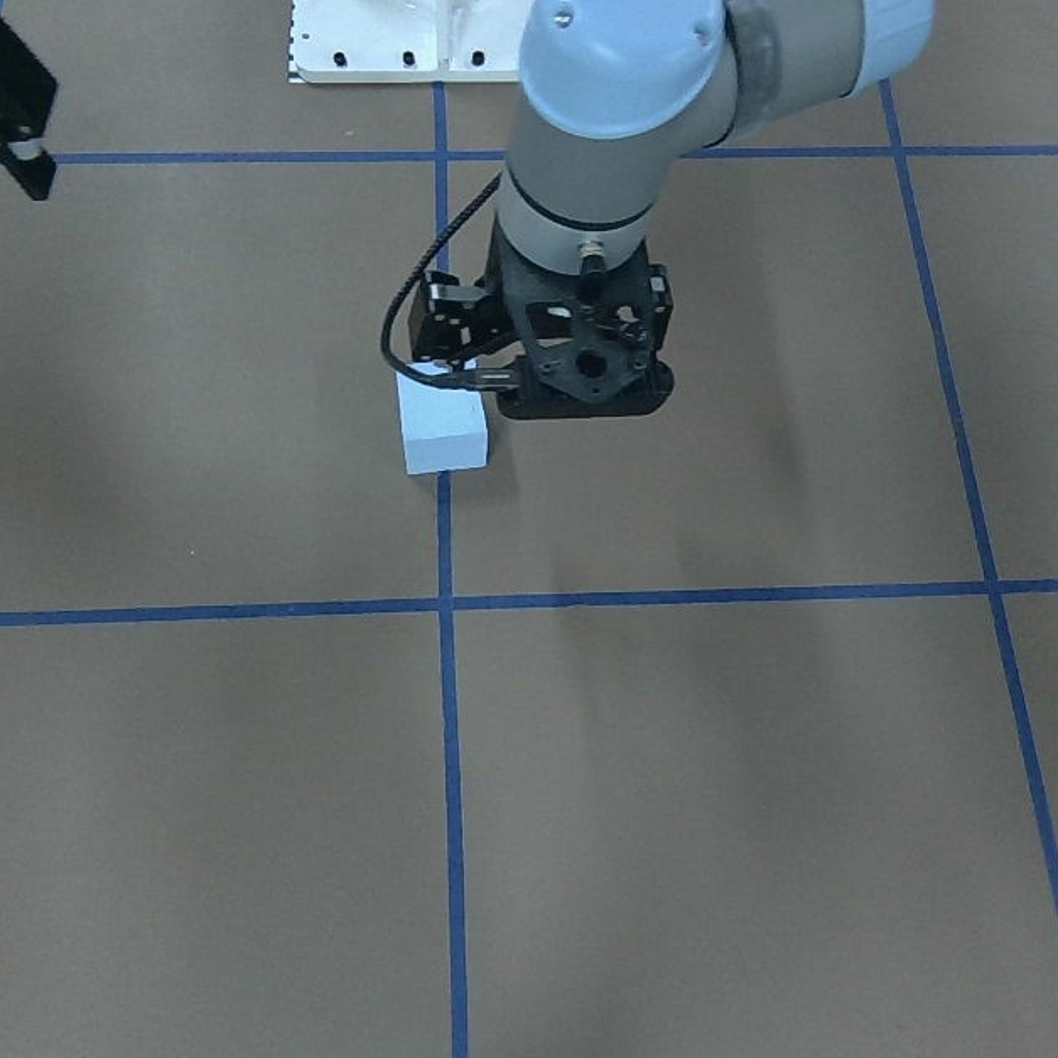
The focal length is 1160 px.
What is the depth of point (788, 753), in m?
0.805
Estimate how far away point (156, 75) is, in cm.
101.6
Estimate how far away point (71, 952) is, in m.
0.728
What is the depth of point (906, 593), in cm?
85.2
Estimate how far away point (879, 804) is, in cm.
79.0
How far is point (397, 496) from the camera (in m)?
0.867
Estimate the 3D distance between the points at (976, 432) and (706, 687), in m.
0.306
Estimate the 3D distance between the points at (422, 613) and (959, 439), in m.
0.438
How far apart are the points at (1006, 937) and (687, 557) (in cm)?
32.2
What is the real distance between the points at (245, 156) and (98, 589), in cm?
39.6
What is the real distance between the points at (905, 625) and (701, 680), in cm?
15.9
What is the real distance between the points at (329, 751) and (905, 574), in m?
0.434
